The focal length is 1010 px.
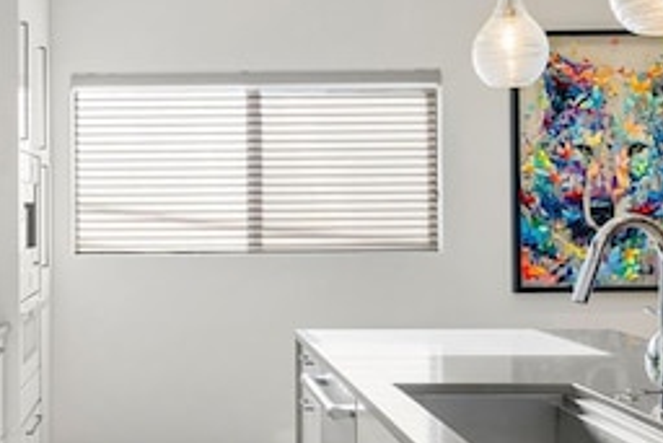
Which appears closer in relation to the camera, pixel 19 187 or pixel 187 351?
pixel 19 187

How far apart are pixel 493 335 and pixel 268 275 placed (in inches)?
68.5

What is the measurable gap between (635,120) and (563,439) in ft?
9.82

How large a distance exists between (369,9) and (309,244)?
45.2 inches

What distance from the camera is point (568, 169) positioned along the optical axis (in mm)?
5043

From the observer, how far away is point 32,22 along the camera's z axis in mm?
4014

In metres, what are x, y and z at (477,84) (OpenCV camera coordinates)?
(0.66, -0.65, 4.96)

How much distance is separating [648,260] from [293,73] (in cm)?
189

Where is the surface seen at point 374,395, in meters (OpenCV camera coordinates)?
(0.08, 0.38, 2.26)

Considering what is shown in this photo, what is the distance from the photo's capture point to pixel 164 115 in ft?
15.6

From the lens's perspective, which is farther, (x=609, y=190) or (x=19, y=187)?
(x=609, y=190)

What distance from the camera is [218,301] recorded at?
4.80 m

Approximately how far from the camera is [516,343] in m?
3.13

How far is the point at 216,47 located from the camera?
477 cm

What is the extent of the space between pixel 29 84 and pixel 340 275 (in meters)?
1.77

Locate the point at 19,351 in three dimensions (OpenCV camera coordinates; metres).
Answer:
(-1.15, 0.48, 3.62)

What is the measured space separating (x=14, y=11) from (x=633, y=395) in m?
2.50

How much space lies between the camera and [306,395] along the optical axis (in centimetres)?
318

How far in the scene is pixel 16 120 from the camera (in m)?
3.62

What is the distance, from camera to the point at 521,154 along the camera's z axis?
4994mm
